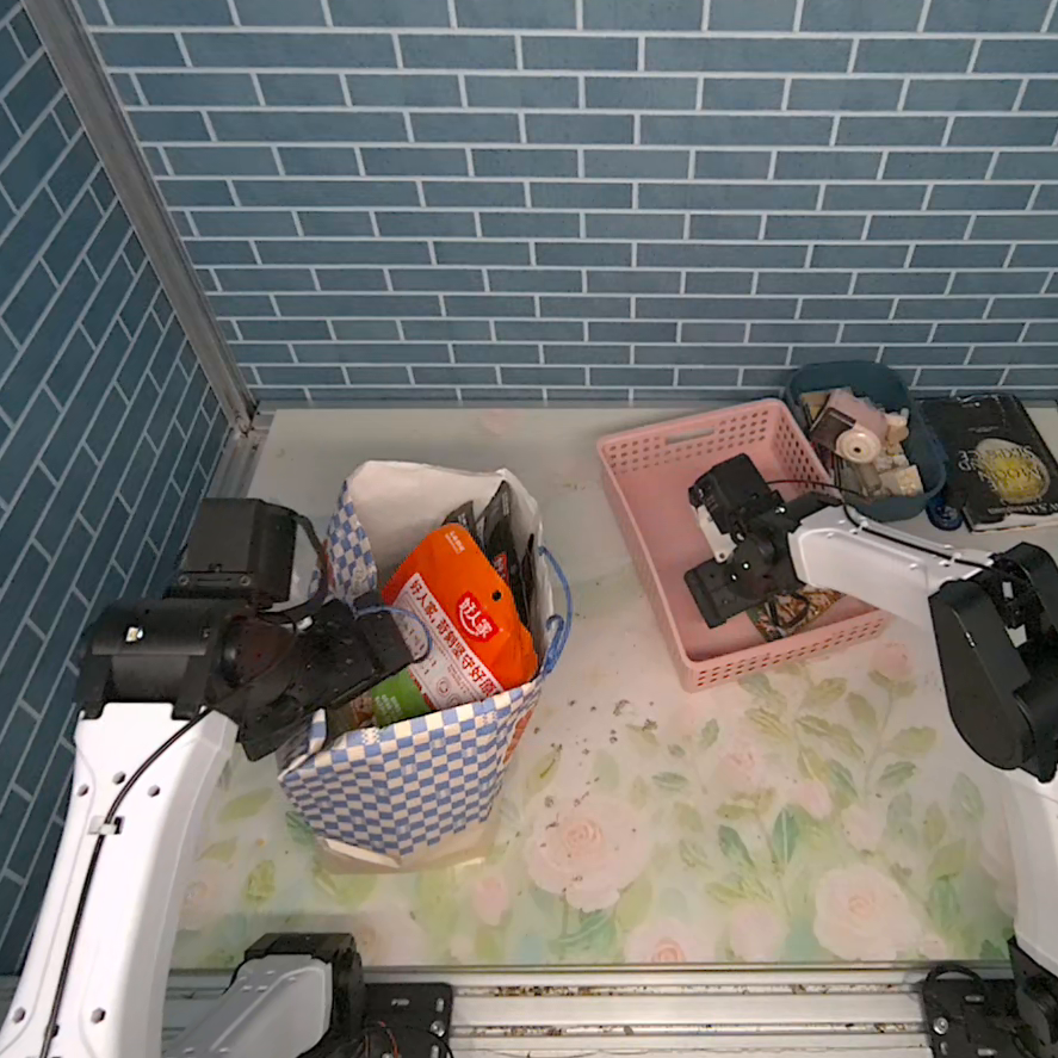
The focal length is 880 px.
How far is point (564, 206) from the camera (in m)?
1.03
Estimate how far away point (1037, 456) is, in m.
1.17
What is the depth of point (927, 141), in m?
0.97
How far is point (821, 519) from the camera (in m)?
0.75
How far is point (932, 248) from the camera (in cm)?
108.4
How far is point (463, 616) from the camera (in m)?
0.75
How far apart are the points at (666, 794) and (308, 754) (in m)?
0.38
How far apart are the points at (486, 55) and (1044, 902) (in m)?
0.91
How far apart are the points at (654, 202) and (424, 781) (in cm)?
68.8
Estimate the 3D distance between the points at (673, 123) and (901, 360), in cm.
47.9
